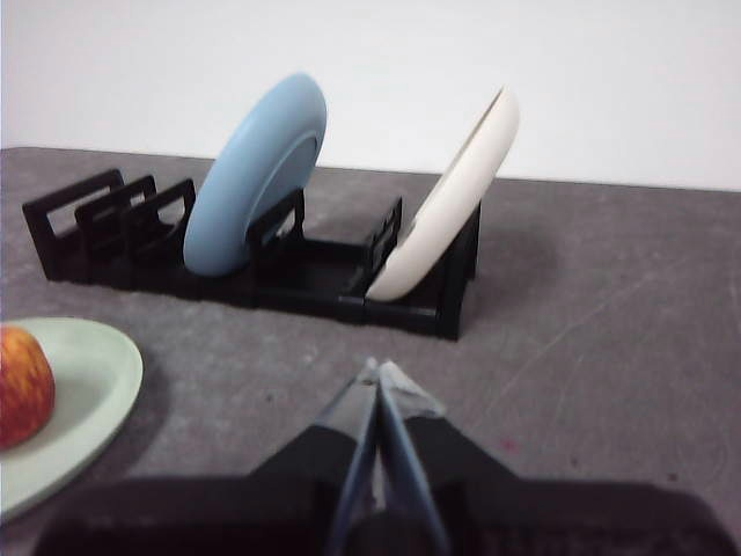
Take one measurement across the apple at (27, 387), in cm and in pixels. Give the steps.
True size ≈ 6.4 cm
Endpoints: (27, 333), (27, 439)
Size in pixels = 439 - 333 = 106 px
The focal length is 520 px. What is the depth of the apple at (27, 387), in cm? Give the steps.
Depth = focal length · true size / size in pixels = 520 · 6.4 / 106 = 31.4 cm
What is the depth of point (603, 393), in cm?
35.9
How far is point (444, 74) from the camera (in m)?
0.724
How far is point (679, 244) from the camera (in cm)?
55.9
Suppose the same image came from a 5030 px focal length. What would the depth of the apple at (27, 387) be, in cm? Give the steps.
Depth = focal length · true size / size in pixels = 5030 · 6.4 / 106 = 303.7 cm
